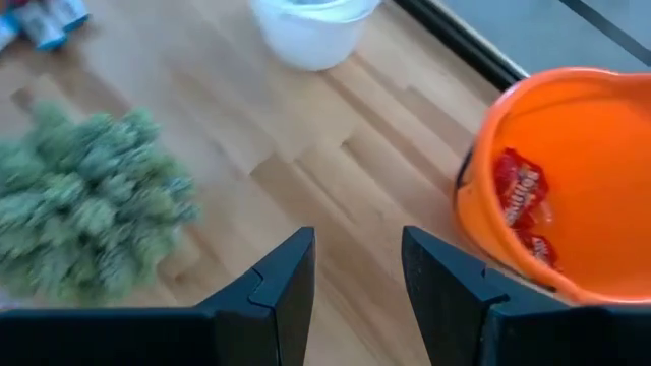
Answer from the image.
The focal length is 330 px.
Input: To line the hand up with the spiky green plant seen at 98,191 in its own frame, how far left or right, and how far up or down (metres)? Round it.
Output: left by 0.17 / down by 0.03
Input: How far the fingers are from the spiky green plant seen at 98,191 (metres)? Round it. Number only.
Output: 0.20
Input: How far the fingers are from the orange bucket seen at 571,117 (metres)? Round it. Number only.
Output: 0.26
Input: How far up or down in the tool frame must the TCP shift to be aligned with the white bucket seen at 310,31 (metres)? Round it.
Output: up by 0.08
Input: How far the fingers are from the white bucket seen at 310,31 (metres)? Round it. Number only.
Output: 0.24
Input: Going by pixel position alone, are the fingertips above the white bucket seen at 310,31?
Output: no
